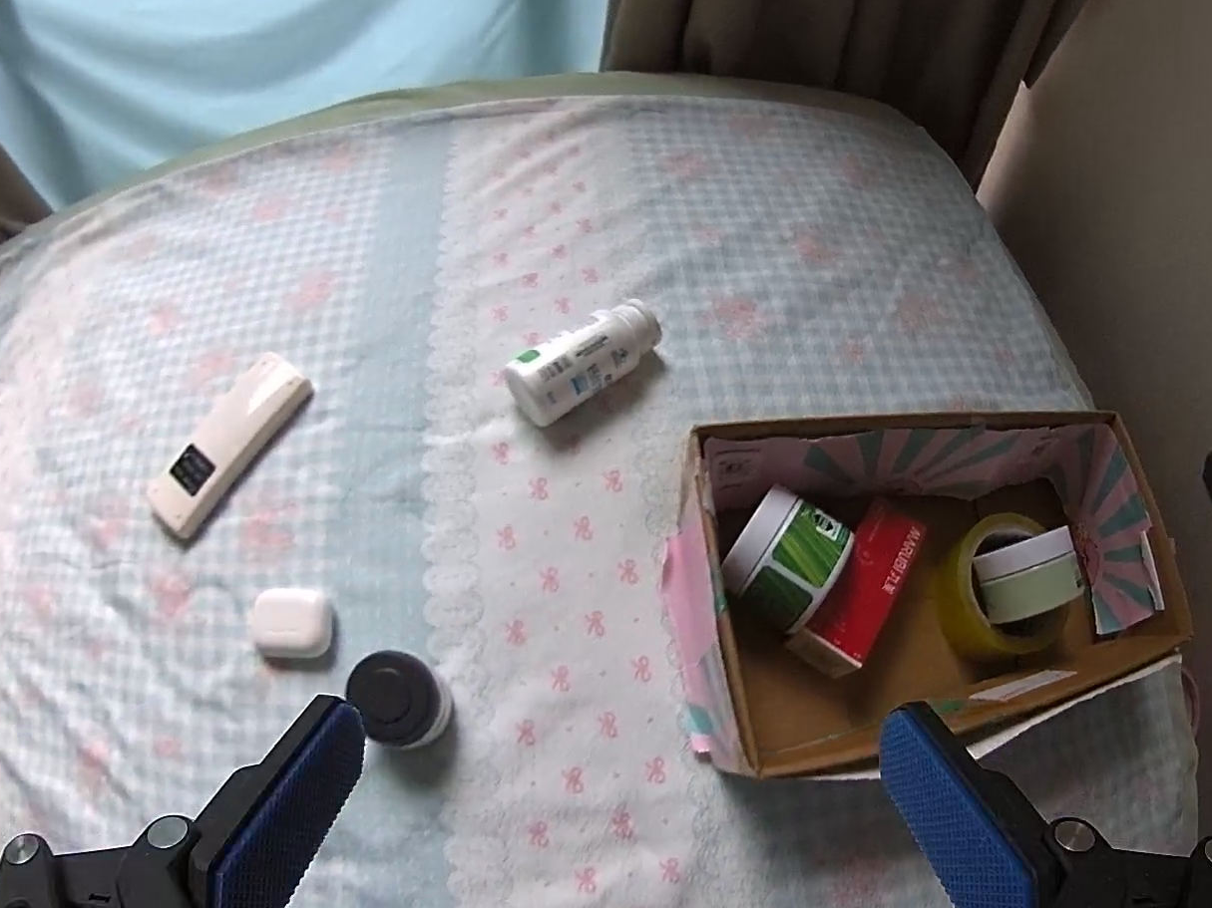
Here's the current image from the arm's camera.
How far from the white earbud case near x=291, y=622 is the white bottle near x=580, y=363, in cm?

24.7 cm

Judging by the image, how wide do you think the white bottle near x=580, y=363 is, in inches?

1.8 in

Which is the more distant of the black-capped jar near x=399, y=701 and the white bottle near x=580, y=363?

the white bottle

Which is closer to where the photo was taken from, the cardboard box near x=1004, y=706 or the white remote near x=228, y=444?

the cardboard box

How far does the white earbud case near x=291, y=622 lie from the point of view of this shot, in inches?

13.4 in

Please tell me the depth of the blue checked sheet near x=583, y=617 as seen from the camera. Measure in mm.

369 mm

